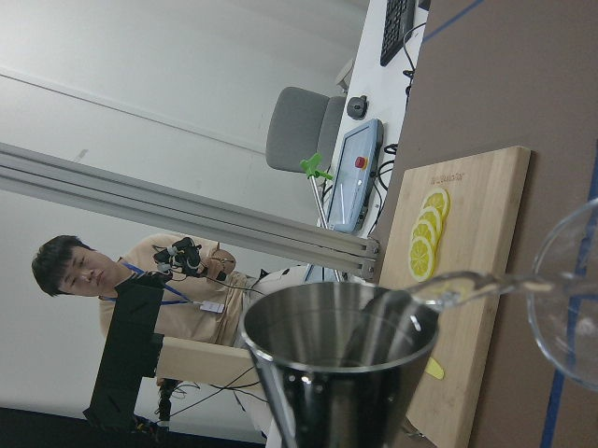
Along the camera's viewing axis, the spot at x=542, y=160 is 0.4 m out.
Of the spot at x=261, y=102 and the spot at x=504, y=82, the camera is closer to the spot at x=504, y=82.
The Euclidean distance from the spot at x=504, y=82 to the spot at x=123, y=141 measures 2.3 m.
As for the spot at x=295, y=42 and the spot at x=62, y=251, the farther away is the spot at x=295, y=42.
